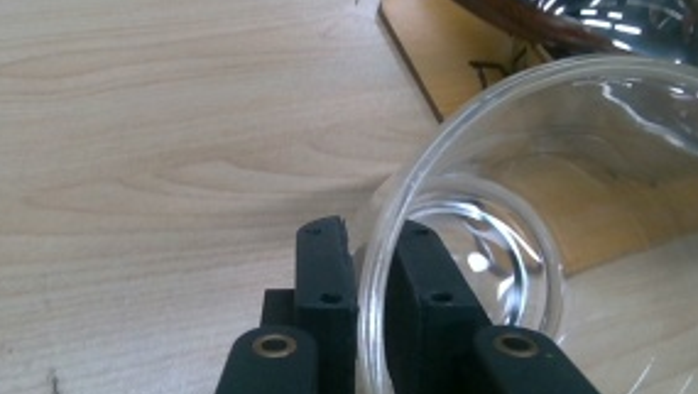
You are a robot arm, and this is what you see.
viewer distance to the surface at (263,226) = 17 cm
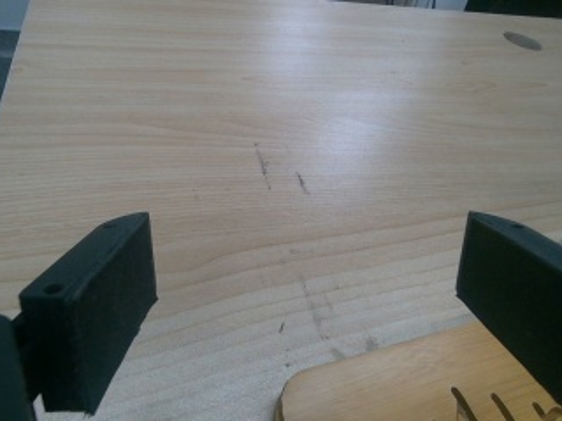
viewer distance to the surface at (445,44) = 43 cm
